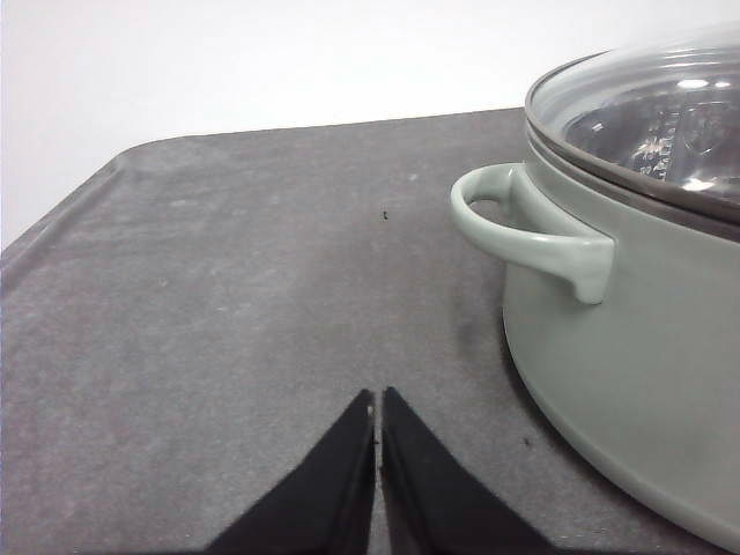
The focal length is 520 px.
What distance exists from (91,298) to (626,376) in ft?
1.242

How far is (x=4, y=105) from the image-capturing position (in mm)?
707

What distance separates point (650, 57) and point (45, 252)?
1.642 ft

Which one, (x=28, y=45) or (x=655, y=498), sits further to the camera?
(x=28, y=45)

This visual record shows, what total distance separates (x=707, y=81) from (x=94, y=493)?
390 millimetres

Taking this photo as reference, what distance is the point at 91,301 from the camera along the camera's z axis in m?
0.401

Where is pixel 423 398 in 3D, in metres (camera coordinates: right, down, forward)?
(0.021, 0.067, 0.287)

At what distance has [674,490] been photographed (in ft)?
0.610

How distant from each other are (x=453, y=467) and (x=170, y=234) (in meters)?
0.454

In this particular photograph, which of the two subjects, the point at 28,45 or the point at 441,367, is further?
the point at 28,45

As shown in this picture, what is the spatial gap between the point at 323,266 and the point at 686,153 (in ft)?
0.844

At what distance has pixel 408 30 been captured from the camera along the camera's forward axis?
661 millimetres

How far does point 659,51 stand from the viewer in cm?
29.6

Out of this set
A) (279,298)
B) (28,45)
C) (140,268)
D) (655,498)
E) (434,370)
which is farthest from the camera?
(28,45)

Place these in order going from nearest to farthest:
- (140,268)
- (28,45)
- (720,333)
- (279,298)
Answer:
1. (720,333)
2. (279,298)
3. (140,268)
4. (28,45)

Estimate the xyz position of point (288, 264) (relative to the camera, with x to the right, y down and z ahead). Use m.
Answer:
(-0.078, -0.010, 0.423)

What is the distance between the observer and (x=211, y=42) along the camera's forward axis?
2.199ft

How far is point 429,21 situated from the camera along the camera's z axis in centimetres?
65.6

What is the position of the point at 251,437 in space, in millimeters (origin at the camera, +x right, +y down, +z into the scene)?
(-70, 84, 276)

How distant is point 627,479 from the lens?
207 millimetres

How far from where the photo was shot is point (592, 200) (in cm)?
17.0

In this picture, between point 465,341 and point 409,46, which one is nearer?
point 465,341

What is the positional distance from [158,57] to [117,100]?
8.6 centimetres
